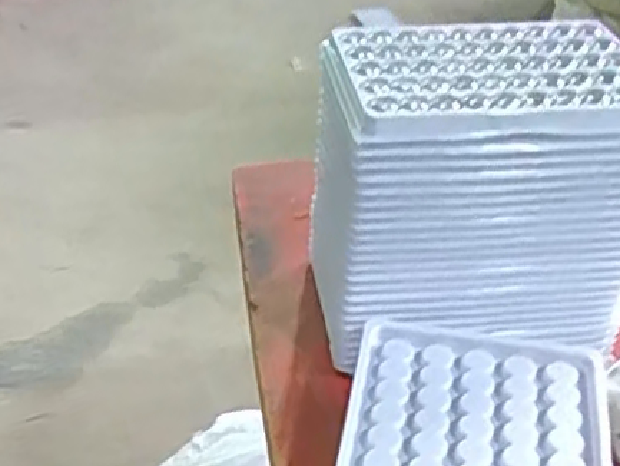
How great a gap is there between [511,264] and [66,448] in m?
0.791

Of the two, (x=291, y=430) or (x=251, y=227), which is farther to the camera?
(x=251, y=227)

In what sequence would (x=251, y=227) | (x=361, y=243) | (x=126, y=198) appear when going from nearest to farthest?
1. (x=361, y=243)
2. (x=251, y=227)
3. (x=126, y=198)

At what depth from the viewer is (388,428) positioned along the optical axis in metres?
0.313

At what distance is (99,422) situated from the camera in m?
1.039

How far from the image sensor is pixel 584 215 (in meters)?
0.343

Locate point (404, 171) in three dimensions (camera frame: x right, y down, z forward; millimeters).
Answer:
(34, -22, 313)

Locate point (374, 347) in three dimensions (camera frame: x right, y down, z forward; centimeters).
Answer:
(2.6, 4.6, 34.6)

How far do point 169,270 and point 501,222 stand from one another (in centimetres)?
95.2

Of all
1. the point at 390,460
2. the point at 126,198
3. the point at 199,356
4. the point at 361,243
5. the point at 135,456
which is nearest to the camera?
the point at 390,460

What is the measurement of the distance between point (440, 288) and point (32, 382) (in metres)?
0.837

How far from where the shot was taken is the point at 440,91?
332mm

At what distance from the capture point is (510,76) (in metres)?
0.339

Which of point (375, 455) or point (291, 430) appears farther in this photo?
point (291, 430)

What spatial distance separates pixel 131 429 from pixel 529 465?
81.0cm

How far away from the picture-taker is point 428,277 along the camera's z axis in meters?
0.350

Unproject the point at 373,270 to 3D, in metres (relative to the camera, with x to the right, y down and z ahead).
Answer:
(0.025, 0.015, 0.341)

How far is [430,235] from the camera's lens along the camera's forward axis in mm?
336

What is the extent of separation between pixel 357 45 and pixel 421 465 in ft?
0.564

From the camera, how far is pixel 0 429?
3.262 feet

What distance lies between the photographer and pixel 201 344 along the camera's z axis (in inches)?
45.46

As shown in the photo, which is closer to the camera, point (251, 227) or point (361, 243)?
point (361, 243)

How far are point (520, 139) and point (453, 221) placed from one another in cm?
4.1
